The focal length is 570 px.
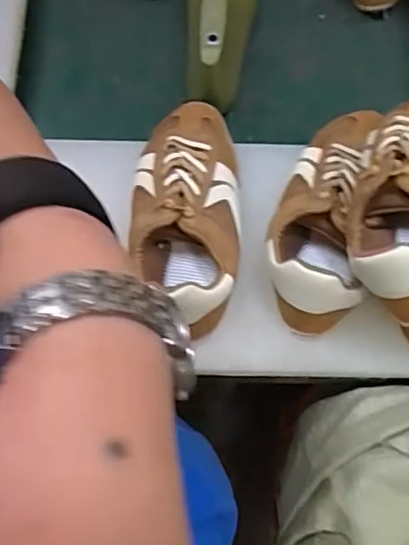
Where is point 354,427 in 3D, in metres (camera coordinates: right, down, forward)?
(0.143, 0.150, 0.542)

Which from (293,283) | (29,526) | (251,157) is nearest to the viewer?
(29,526)

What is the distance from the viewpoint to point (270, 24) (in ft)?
2.468

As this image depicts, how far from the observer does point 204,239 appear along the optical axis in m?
0.521

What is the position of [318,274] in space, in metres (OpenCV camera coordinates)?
(0.096, 0.003, 0.478)

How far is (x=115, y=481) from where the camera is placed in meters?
0.116

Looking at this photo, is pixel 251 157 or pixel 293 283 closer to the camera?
pixel 293 283

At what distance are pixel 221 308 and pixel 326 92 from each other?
0.367 meters

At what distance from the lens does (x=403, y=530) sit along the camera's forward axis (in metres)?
0.501

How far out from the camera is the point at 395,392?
0.549 meters

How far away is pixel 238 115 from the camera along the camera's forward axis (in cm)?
67.9

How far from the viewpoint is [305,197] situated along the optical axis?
52.3cm

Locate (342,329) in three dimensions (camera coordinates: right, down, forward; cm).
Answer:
(12.9, 5.5, 53.5)

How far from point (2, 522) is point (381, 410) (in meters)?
0.486

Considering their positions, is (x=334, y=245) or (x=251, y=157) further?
(x=251, y=157)

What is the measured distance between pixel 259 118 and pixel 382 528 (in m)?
0.452

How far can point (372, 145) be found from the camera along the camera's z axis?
531mm

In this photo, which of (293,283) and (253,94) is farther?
(253,94)

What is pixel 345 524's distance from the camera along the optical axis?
519 millimetres

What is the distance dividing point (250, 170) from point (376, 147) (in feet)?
0.490

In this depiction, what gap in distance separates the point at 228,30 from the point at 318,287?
33.3 centimetres

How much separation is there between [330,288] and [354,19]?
0.425 metres

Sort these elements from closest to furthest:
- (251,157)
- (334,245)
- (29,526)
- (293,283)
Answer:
1. (29,526)
2. (293,283)
3. (334,245)
4. (251,157)
